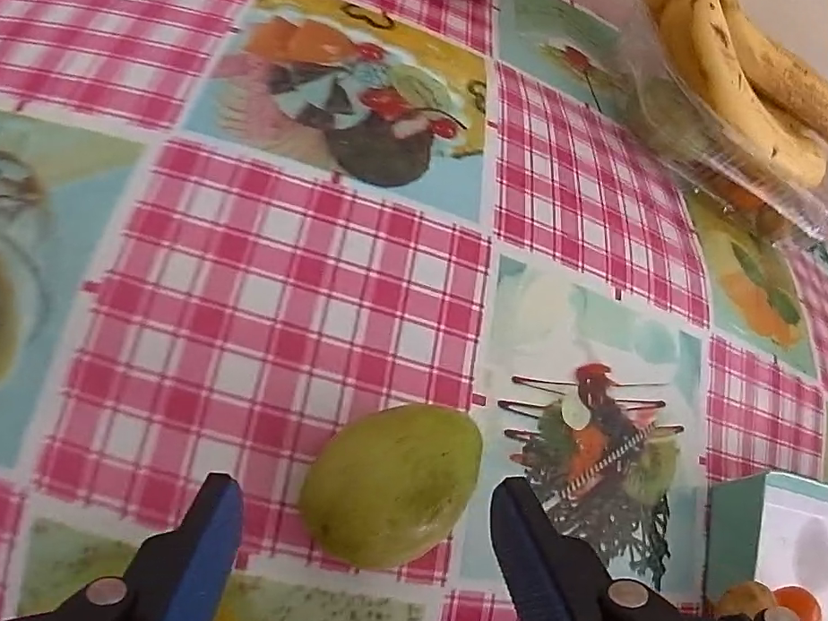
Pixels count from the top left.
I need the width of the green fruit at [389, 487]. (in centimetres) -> 3.7
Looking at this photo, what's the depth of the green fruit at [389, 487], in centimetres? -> 12.3
